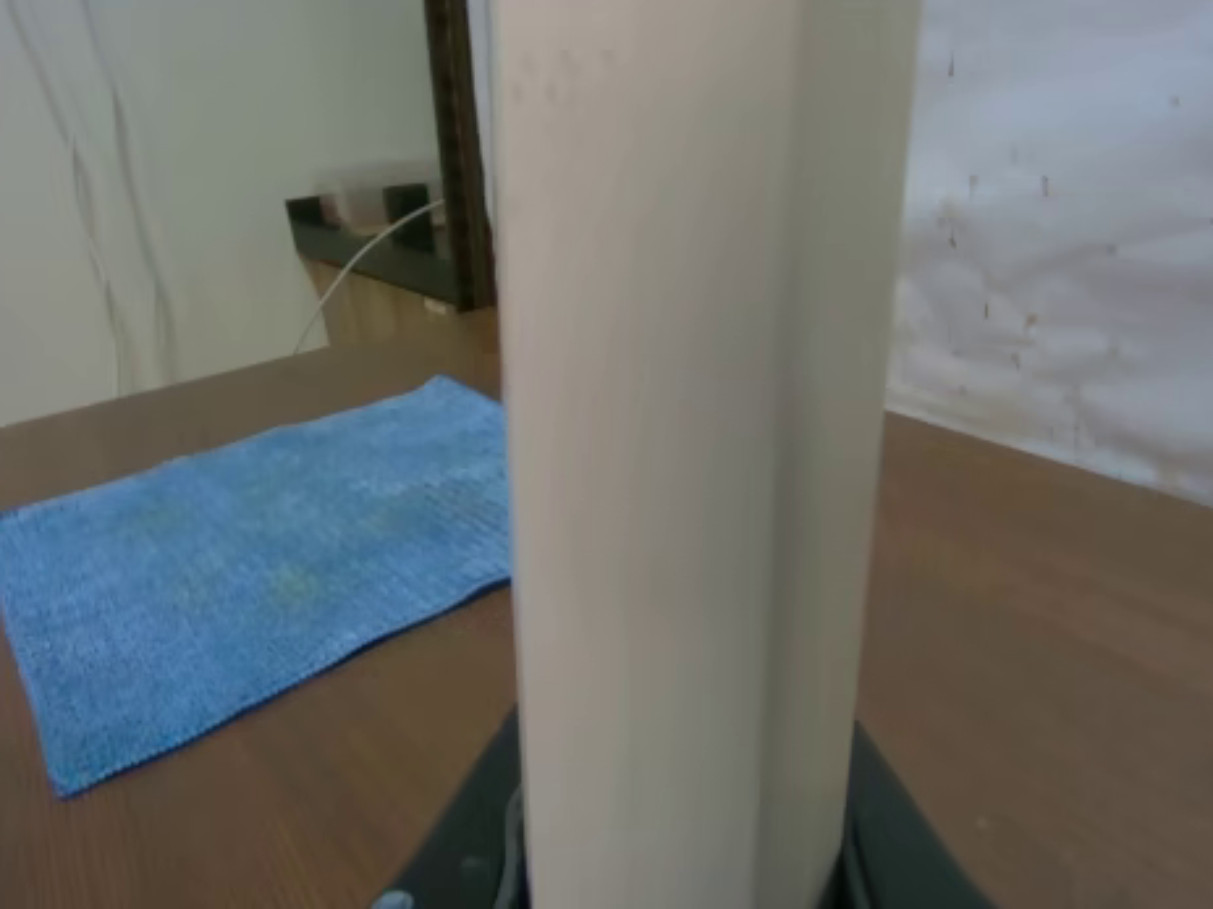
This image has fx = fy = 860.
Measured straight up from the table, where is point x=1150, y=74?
Approx. 207 mm.

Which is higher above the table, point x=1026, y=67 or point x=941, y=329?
Point x=1026, y=67.

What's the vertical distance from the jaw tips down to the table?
Approx. 159 mm.

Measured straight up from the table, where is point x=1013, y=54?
Approx. 219 mm.

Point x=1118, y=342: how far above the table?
Approx. 73 mm.

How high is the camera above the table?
Approx. 228 mm.

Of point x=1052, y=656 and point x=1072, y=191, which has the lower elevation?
Point x=1052, y=656.

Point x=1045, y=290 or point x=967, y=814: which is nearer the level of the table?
Point x=967, y=814.

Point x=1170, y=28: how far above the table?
Approx. 227 mm.

